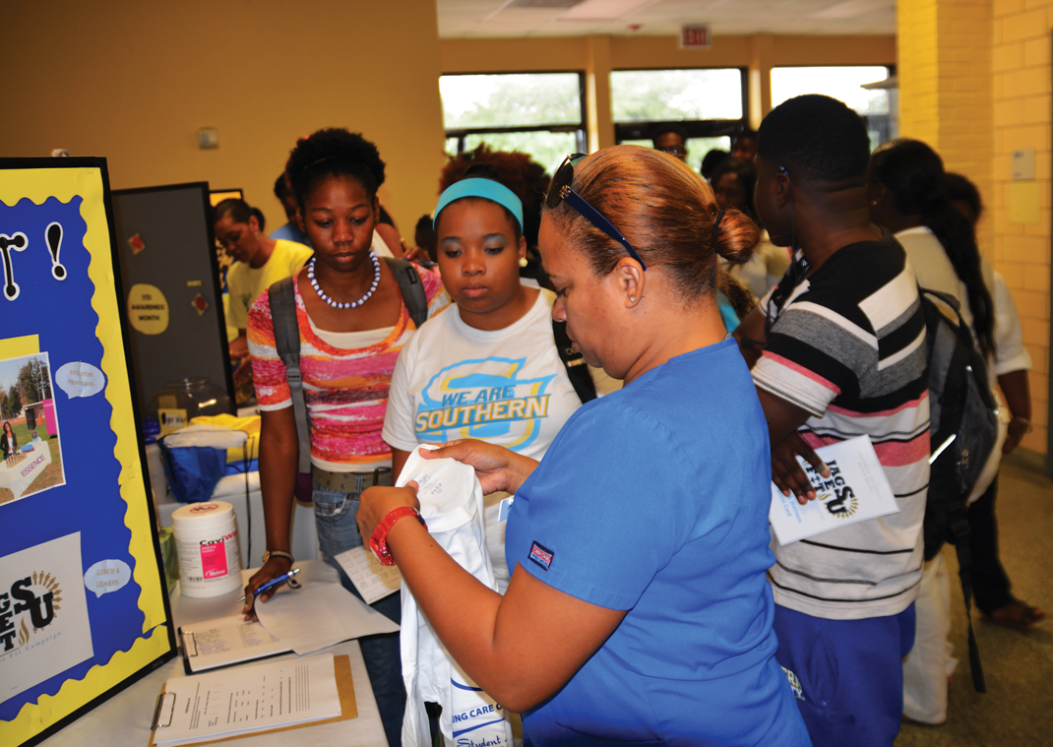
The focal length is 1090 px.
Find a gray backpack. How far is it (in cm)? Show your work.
Position in the image: (957, 439)
Endpoints: (950, 297), (978, 689)
Span in pixels = √((978 - 950)² + (689 - 297)²) = 393 px
Physical span ≈ 68.0 cm
Distance from the camera = focal length × physical span / span in pixels = 1090 × 68.0 / 393 = 188.6 cm
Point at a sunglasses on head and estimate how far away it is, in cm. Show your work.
Position in the image: (583, 206)
Endpoints: (556, 169), (646, 271)
Span in pixels = √((646 - 556)² + (271 - 169)²) = 136 px
Physical span ≈ 15.7 cm
Distance from the camera = focal length × physical span / span in pixels = 1090 × 15.7 / 136 = 125.8 cm
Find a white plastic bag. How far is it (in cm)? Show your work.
Position in the image: (417, 633)
Endpoints: (432, 448), (449, 745)
Span in pixels = √((449 - 432)² + (745 - 448)²) = 297 px
Physical span ≈ 40.2 cm
Distance from the camera = focal length × physical span / span in pixels = 1090 × 40.2 / 297 = 147.5 cm
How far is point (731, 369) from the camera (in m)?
1.232
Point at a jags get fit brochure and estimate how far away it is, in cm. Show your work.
Position in the image: (836, 493)
Endpoints: (774, 529), (881, 466)
Span in pixels = √((881 - 774)² + (529 - 466)²) = 124 px
Physical span ≈ 19.0 cm
Distance from the camera = focal length × physical span / span in pixels = 1090 × 19.0 / 124 = 167.0 cm
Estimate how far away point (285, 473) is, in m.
2.204
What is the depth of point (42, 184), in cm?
153.0
